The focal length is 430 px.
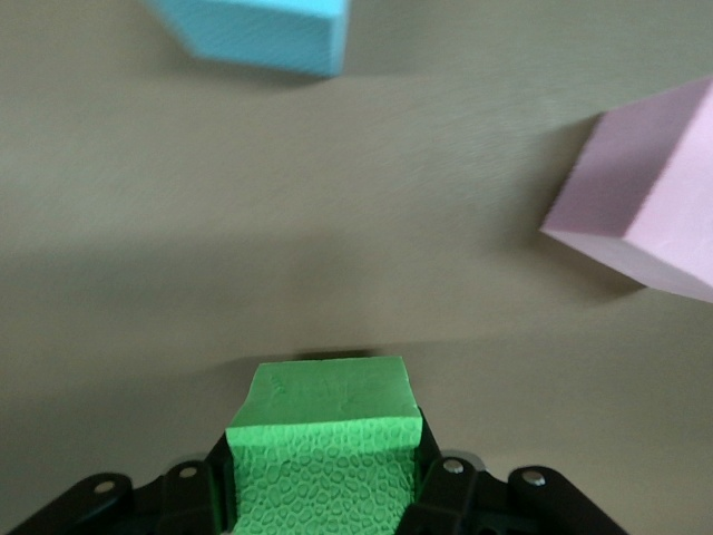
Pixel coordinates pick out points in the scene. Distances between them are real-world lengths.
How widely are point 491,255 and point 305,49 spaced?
4.63 inches

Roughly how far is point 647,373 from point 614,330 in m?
0.030

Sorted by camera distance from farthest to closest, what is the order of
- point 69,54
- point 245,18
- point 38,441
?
point 38,441
point 69,54
point 245,18

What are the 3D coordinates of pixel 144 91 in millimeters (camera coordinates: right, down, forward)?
(-91, -75, 181)

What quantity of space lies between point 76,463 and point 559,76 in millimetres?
287

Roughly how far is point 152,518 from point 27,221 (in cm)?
15.1

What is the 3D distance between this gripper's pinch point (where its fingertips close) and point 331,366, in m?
0.023

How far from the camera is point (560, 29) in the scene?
186 mm

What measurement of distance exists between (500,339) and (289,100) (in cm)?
14.6

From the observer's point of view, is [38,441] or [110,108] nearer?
[110,108]

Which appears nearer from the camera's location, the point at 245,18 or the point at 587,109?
the point at 245,18

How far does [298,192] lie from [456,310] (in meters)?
0.091

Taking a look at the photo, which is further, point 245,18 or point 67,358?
point 67,358

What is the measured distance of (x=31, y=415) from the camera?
200mm

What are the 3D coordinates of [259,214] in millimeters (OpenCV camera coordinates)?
(-44, -24, 191)

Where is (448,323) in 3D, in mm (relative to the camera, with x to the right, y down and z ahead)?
(42, 26, 203)

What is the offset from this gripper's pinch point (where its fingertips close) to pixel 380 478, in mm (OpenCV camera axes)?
(17, 2, -37)

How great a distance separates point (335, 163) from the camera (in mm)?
190

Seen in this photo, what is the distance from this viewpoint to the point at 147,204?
18.8cm

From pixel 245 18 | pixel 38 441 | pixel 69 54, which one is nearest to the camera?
pixel 245 18

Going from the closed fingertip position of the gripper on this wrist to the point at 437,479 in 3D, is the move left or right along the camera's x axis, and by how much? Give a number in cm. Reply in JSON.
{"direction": "right", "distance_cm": 3.1}

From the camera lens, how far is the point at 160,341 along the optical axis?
19.8cm

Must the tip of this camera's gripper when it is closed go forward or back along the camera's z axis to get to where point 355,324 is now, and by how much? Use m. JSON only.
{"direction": "forward", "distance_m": 0.037}

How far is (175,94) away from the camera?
18.2cm

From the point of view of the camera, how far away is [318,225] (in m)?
0.193

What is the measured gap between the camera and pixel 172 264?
193 millimetres

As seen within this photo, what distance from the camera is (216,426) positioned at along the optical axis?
204mm
